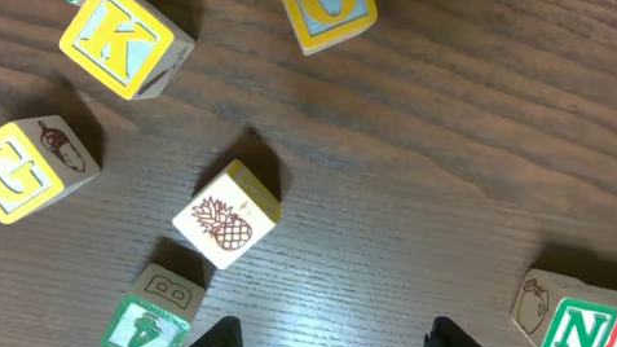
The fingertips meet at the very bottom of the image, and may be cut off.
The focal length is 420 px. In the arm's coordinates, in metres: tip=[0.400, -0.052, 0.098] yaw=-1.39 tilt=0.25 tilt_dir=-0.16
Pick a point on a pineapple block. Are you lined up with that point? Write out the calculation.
Pineapple block: pixel (225, 218)
Going straight down, the gripper lands at: (311, 214)
Offset right in the picture ≈ -0.034 m
Offset up in the picture ≈ 0.007 m
Picture right, in the arm's axes = (cos(yaw), sin(yaw)) = (cos(-1.39), sin(-1.39)) = (0.180, -0.984)
Picture up, in the arm's axes = (-sin(yaw), cos(yaw)) = (0.984, 0.180)
Move = offset right × picture right + offset up × picture up = -0.034 × (0.180, -0.984) + 0.007 × (0.984, 0.180) = (0.001, 0.035) m
Goal = tip + move = (0.400, -0.052) + (0.001, 0.035) = (0.401, -0.017) m
Length of the move = √(0.001² + 0.035²) = 0.035 m
Lined up (within 0.02 m)? 0.035 ≥ 0.02, so no
